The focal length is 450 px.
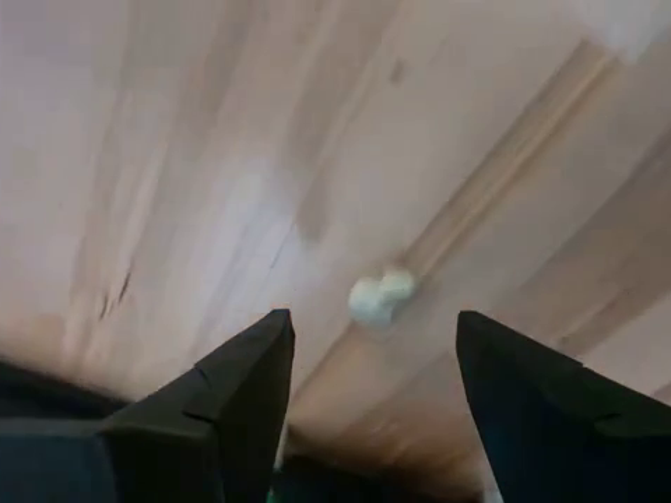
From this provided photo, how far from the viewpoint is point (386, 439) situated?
171 millimetres

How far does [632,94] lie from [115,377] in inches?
6.63

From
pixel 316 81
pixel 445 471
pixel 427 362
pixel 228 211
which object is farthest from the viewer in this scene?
pixel 445 471

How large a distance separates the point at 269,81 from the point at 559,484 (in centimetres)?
8.6

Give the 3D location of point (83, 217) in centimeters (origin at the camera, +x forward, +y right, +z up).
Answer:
(11.4, -6.4, 0.9)

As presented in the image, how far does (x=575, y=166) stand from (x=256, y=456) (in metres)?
0.087

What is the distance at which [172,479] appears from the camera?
0.145 ft

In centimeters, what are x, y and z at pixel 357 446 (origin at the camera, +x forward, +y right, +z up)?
(17.5, 0.8, -7.6)

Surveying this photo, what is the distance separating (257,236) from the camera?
0.115 m

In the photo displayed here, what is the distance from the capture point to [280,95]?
3.63 inches

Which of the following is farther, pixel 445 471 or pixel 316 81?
pixel 445 471

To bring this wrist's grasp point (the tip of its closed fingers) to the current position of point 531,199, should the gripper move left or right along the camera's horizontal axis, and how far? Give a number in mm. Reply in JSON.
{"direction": "right", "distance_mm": 34}

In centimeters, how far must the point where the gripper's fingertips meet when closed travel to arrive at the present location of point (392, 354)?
3.3

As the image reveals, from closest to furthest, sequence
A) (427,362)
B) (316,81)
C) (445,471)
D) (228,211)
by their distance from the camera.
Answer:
1. (316,81)
2. (228,211)
3. (427,362)
4. (445,471)

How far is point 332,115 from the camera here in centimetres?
9.4

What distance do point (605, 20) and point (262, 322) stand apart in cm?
8.7

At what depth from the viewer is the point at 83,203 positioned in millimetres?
112

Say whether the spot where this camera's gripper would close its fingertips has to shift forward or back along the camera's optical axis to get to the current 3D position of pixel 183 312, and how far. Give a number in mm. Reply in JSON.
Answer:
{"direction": "forward", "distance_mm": 25}

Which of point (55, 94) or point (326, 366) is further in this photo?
point (326, 366)

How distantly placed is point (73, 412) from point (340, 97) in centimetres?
14.7

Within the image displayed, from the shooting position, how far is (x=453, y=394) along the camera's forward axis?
0.496 feet

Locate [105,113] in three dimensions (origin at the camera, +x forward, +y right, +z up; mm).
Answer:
(97, -49, 29)

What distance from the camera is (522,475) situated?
0.076 meters

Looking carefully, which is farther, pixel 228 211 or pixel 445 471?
pixel 445 471

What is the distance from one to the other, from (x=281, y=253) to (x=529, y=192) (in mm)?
61

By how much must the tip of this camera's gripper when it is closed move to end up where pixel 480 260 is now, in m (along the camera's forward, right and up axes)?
(0.006, 0.026, 0.018)

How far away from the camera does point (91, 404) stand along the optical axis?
0.531ft
